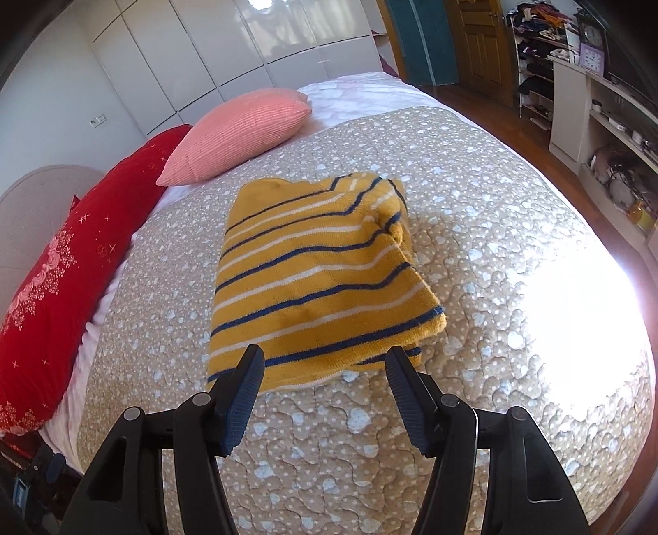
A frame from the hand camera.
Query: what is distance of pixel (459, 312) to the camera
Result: 199 mm.
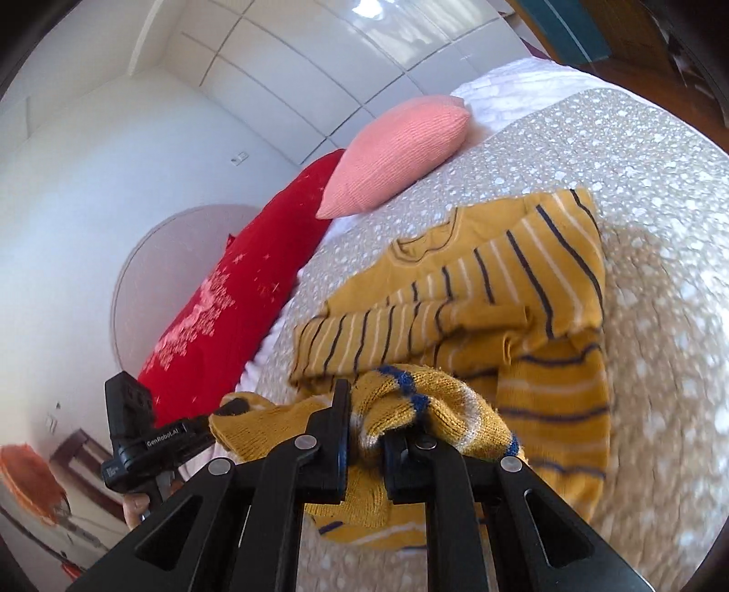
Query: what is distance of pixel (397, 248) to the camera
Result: 425 mm.
